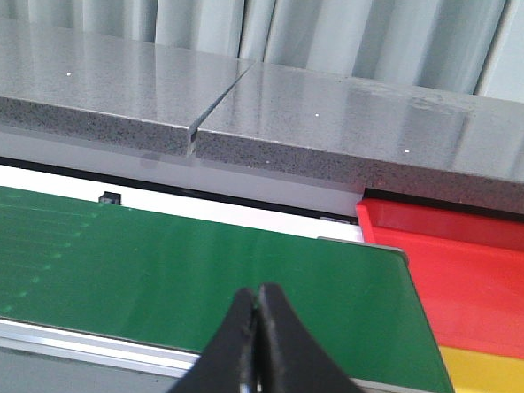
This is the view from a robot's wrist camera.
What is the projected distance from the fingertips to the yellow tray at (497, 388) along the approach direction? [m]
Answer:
0.154 m
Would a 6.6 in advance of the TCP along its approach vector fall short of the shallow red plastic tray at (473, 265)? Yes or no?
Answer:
yes
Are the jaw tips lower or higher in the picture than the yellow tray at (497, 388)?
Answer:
higher
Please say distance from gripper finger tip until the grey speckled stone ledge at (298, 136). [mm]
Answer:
436 mm
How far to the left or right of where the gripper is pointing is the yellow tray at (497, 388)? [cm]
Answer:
right 17.8 cm
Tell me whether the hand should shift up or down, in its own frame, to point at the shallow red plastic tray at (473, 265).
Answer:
down
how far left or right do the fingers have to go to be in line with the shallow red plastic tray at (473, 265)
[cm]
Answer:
right 24.7 cm
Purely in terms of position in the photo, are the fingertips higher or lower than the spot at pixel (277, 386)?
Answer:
higher
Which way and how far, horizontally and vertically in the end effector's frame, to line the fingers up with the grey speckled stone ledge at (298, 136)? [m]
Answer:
right 0.054 m, down 0.041 m
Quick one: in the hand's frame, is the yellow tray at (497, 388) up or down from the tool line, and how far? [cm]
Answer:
down 17.2 cm
